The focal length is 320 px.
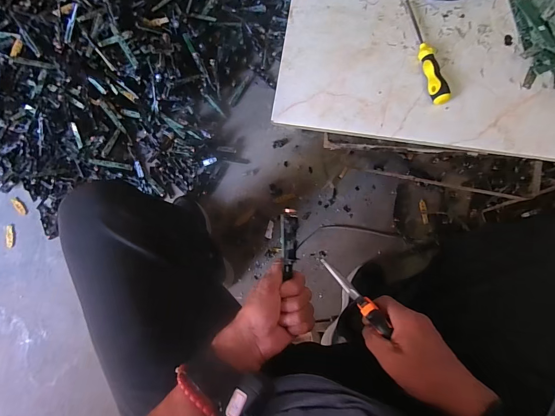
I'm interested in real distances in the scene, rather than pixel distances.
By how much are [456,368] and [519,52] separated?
406mm

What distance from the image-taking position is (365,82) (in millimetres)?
426

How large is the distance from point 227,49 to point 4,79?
0.542 metres

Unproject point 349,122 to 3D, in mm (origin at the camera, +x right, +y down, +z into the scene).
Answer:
(93, -111, 415)

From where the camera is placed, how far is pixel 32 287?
2.551 ft

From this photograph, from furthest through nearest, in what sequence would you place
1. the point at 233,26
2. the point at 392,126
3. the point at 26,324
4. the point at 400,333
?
1. the point at 233,26
2. the point at 26,324
3. the point at 392,126
4. the point at 400,333

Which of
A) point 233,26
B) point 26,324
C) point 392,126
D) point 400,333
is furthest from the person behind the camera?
point 233,26

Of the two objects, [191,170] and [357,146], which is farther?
[191,170]

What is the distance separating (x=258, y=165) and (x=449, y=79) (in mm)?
515

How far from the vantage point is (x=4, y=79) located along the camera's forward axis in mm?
744

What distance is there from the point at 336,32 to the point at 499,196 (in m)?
0.619

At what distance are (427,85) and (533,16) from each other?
0.559 ft

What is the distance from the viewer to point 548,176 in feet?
2.542

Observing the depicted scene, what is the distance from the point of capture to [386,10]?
446 millimetres

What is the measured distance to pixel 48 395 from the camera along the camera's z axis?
0.720 meters

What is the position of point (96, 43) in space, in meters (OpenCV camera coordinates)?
(-0.432, -0.392, 0.751)

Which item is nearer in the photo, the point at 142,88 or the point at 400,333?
the point at 400,333

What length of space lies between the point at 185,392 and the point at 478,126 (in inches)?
18.14

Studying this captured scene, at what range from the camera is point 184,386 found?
310 mm

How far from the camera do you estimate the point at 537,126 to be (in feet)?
1.358

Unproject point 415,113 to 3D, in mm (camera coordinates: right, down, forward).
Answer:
(177, -122, 418)

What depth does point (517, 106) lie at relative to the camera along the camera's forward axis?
0.419 metres

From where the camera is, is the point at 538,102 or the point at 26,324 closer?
the point at 538,102
